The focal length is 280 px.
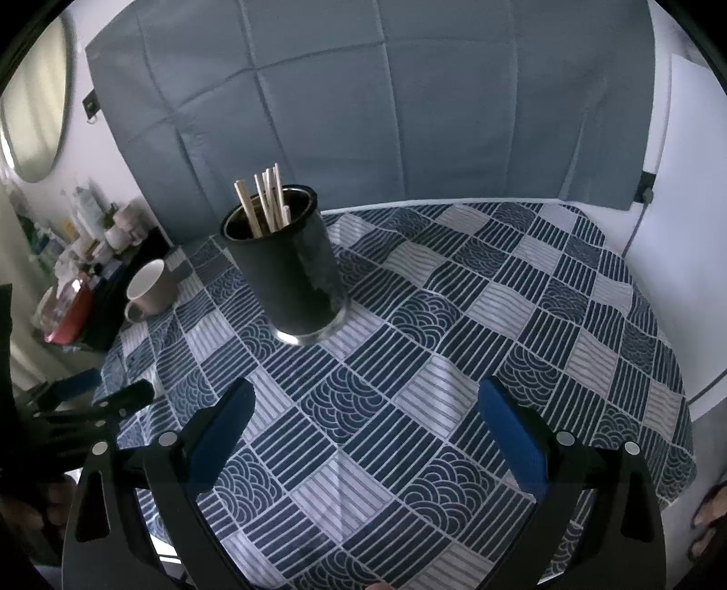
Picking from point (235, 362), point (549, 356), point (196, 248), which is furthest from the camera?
point (196, 248)

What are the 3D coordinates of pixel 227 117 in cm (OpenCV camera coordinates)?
(-23.6, -32.5, 37.2)

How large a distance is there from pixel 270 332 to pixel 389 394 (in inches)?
7.29

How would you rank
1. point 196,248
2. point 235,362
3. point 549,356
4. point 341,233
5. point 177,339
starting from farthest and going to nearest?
point 196,248 > point 341,233 > point 177,339 > point 235,362 > point 549,356

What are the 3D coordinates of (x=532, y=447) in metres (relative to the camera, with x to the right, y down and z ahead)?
(0.051, 0.043, 0.064)

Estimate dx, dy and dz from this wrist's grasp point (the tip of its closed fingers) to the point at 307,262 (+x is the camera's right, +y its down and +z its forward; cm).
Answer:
(-5.5, -7.7, 14.6)

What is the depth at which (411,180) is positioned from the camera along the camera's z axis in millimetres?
478

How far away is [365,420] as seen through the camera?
0.276 meters

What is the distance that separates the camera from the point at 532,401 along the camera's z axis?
0.253 metres

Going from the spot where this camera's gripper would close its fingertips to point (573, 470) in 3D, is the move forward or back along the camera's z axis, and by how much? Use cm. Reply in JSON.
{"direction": "back", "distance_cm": 8.0}

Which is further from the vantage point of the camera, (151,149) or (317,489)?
(151,149)

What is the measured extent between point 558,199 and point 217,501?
77.4 centimetres

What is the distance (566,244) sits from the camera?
396 millimetres

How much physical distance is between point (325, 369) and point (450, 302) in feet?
0.591

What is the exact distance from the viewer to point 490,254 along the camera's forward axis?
40.6 cm

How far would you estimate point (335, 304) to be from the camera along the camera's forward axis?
34.6 cm

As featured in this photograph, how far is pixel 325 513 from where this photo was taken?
216 millimetres

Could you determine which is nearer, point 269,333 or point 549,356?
point 549,356

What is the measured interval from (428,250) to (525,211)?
0.763ft

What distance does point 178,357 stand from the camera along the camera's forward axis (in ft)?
1.198

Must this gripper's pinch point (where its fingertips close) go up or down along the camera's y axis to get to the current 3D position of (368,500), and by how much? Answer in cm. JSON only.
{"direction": "down", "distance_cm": 15.4}

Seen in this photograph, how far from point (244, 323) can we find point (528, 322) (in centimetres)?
39.7

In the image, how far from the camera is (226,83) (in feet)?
1.050

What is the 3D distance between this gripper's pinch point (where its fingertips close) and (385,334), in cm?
21.5

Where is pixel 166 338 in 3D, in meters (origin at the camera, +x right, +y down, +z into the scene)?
(-0.334, 0.061, 0.391)

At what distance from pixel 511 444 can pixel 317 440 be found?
237 millimetres

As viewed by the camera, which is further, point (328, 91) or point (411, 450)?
point (328, 91)
